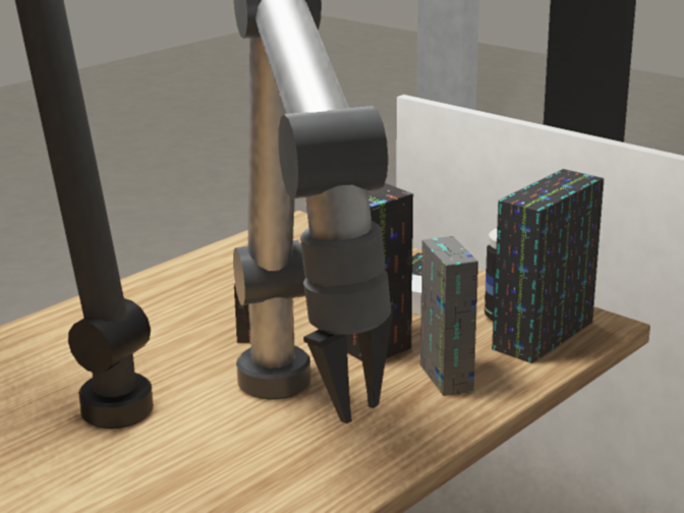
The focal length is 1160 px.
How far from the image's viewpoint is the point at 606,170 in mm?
1918

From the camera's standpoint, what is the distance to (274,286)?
138.5 centimetres

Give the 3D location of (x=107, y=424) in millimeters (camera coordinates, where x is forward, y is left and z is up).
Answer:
(1371, 277, -199)

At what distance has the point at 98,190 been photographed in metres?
1.303

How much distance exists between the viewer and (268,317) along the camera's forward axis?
140.9 cm

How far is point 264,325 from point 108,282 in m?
0.200

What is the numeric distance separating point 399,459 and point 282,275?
258 mm

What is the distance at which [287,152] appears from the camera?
3.205 feet

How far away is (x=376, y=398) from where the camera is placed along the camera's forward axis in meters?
1.080

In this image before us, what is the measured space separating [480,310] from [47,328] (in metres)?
0.612

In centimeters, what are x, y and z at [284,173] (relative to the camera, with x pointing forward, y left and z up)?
(99.9, 4.9, 7.1)

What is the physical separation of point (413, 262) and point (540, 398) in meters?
0.441

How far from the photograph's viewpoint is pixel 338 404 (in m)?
1.046

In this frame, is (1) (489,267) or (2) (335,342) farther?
(1) (489,267)

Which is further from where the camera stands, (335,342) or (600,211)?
(600,211)

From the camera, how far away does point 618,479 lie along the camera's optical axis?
2095 millimetres
